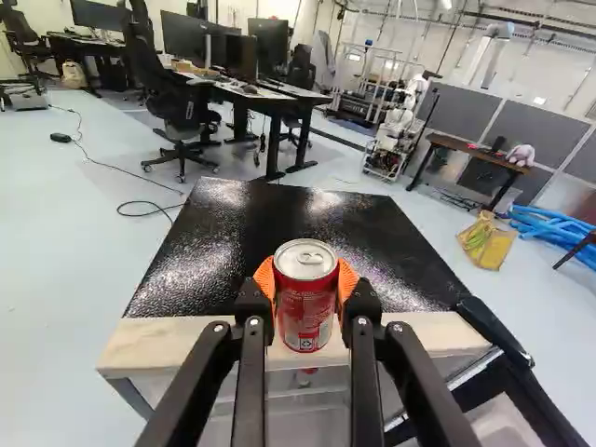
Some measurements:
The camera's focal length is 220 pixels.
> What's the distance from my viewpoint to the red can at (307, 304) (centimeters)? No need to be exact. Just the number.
18
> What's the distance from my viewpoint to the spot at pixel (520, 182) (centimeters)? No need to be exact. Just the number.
266
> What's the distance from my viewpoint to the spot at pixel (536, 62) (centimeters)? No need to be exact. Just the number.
505
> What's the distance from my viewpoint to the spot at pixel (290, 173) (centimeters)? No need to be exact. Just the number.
258
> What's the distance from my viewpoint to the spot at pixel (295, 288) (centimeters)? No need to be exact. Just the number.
17
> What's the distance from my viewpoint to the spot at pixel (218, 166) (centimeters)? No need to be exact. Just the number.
223
